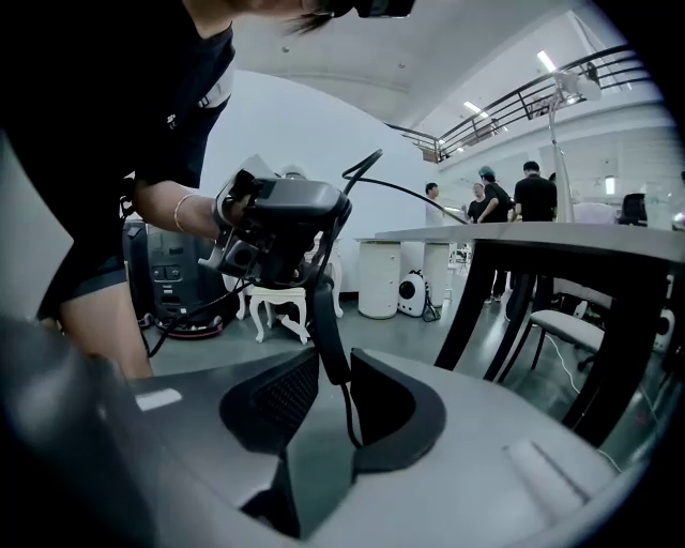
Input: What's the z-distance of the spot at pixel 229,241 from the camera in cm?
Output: ~15.2 cm
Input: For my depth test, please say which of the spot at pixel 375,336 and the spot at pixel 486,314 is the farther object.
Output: the spot at pixel 486,314
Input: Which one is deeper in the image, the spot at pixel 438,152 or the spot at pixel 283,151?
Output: the spot at pixel 438,152
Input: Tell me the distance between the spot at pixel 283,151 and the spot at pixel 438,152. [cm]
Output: ~412.2 cm
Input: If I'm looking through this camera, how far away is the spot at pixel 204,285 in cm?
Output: ~111.0 cm
